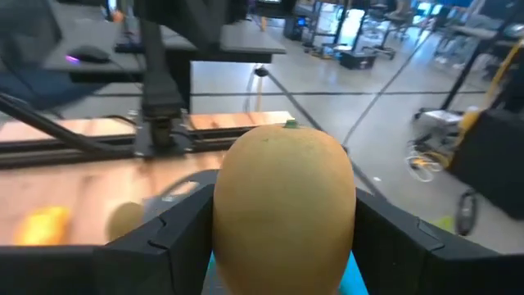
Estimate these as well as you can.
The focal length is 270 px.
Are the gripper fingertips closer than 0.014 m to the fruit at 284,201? no
